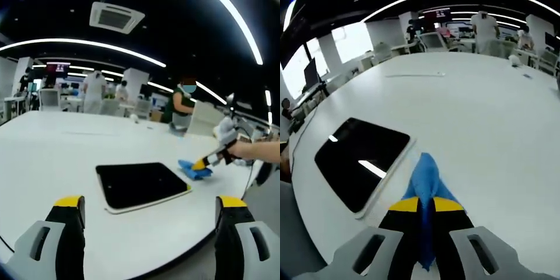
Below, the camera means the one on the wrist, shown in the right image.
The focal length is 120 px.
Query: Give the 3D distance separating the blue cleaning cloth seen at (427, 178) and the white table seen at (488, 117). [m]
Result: 0.181 metres
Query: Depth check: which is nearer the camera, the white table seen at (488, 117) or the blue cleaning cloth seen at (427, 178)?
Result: the blue cleaning cloth
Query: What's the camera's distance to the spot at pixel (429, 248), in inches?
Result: 2.8 inches
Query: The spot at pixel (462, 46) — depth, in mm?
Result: 1716 millimetres
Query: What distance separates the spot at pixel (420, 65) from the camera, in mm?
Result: 559 millimetres
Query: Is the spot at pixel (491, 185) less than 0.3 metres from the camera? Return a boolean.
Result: true
